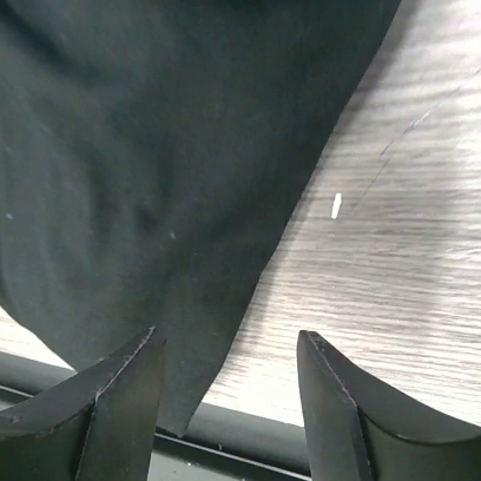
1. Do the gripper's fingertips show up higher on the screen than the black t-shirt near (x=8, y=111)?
No.
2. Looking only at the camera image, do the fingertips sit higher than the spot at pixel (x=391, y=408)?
Yes.
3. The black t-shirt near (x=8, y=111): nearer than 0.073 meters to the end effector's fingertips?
No.
